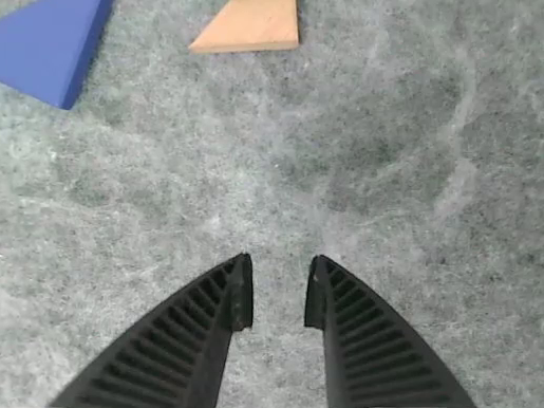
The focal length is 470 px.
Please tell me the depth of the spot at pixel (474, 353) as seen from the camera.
0.161 m
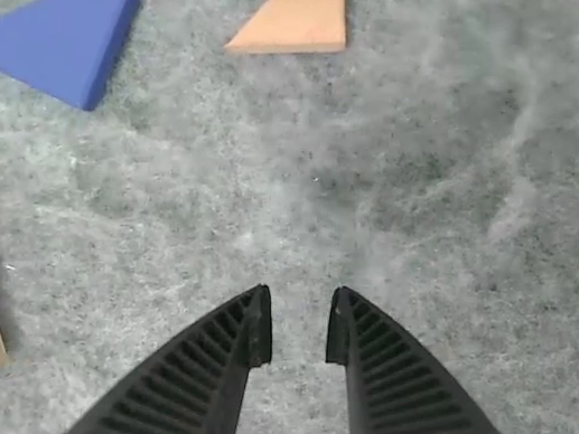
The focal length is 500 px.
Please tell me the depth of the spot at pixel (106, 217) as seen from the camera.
0.167 m
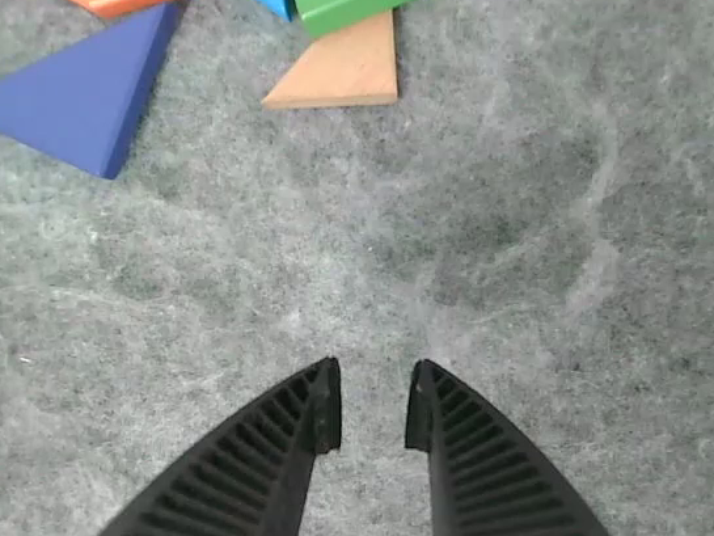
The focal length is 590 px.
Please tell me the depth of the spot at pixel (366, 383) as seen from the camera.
0.165 m
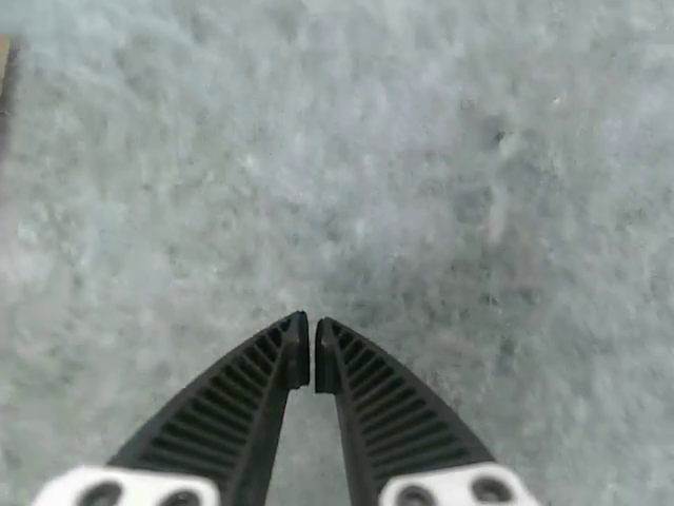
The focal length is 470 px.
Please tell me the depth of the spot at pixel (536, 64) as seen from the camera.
0.186 m
